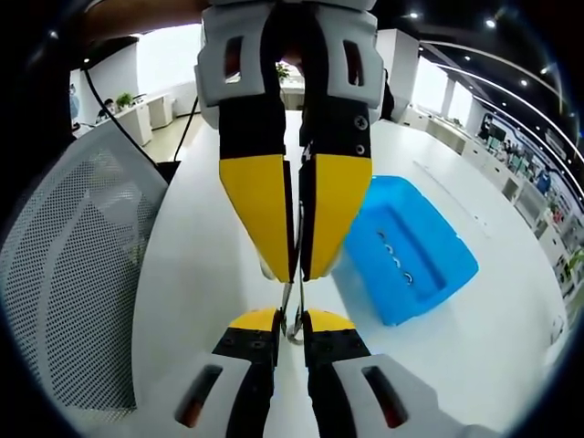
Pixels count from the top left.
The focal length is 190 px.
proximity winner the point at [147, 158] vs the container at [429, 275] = container at [429, 275]
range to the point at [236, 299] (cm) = 15.5
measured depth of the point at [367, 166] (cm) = 6.1
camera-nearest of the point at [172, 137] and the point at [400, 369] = point at [400, 369]
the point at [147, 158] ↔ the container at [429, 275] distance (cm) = 43.5
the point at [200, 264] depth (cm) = 17.6
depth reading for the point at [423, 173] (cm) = 38.8
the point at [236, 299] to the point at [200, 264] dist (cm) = 5.5
